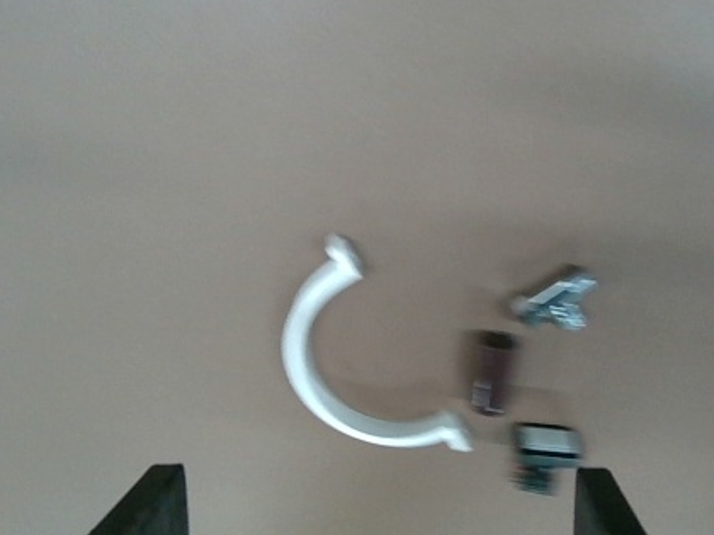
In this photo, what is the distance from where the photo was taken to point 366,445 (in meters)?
0.560

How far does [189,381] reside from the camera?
0.552 m

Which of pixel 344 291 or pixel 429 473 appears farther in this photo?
pixel 429 473

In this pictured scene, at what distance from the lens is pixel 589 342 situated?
0.504 meters

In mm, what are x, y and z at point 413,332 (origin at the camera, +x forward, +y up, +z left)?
(515, -50, -45)

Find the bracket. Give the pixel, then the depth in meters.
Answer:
(301,352), 0.518 meters

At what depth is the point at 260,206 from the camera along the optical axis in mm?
489

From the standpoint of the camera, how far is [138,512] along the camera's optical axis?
0.136 m

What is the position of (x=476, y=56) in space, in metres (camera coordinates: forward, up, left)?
(0.433, 0.141, -0.081)

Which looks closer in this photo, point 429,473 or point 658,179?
point 658,179

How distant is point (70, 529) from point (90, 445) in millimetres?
97

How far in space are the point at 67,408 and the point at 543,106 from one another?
1.485 ft

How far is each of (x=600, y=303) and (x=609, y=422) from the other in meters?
0.110

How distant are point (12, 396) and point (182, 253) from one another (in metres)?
0.204

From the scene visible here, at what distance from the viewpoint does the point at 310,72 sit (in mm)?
449

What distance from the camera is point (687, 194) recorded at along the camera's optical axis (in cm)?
45.2

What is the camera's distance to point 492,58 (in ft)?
1.420
